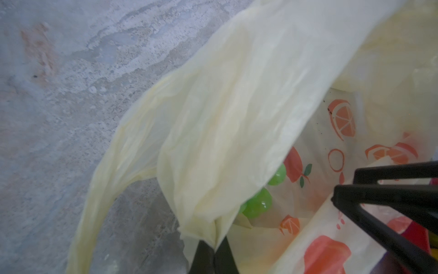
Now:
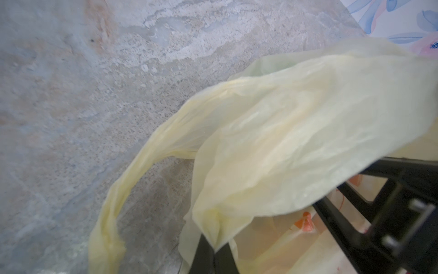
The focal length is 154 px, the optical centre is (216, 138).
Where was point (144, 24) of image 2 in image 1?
[88, 47]
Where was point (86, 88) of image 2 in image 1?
[34, 122]
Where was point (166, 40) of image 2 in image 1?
[113, 57]
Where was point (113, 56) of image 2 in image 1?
[58, 86]
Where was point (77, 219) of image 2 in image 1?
[39, 248]
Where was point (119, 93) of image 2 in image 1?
[68, 120]
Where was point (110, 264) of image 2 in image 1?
out of view
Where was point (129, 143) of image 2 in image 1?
[84, 166]
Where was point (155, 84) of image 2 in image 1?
[106, 103]
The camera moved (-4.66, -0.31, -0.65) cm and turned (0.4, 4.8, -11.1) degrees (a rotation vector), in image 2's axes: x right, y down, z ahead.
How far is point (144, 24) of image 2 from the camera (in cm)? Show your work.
Same point in image 1: (88, 47)
Lens distortion: small, but non-square pixels can throw off triangulation
Depth by eye ≈ 13.6 cm
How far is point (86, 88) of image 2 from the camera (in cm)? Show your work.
Same point in image 1: (34, 122)
Lens distortion: small
Without the rotation = (34, 122) rotated by (-0.4, -4.8, 11.1) degrees = (7, 81)
Disparity in x = 7 - 86 = -79 px
Pixels from centre = 7 - 216 = -209 px
Depth = (focal length · move right - pixels from centre · move ahead) / disparity = (154 · (-4.66) - (-209) · (-0.65)) / (-79) = (-717.64 - 135.85) / (-79) = -853.49 / (-79) = 10.8 cm
